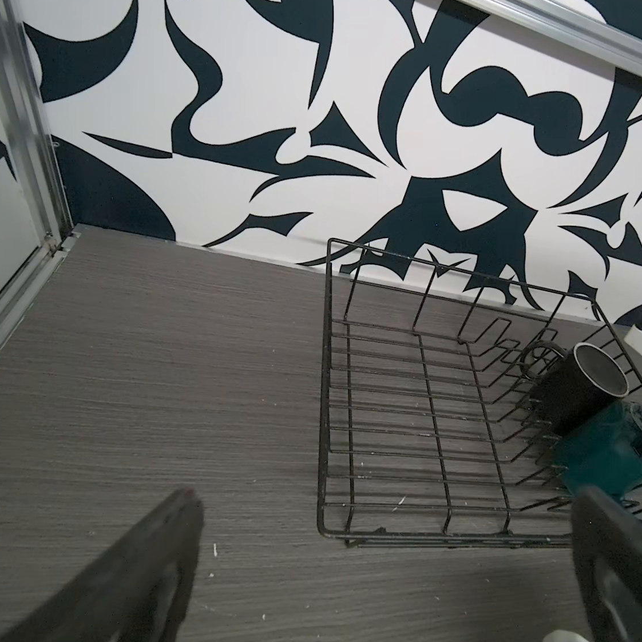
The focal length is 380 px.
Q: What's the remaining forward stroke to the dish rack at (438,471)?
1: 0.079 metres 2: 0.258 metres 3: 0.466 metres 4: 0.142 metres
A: 2: 0.258 metres
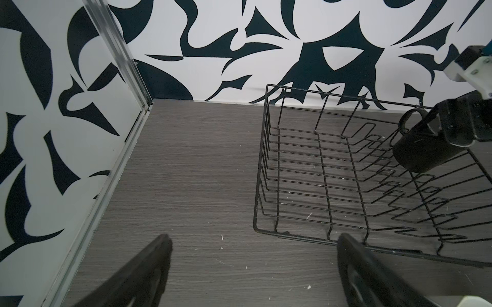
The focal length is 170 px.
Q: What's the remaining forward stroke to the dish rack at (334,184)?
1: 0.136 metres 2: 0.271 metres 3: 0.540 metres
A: 2: 0.271 metres
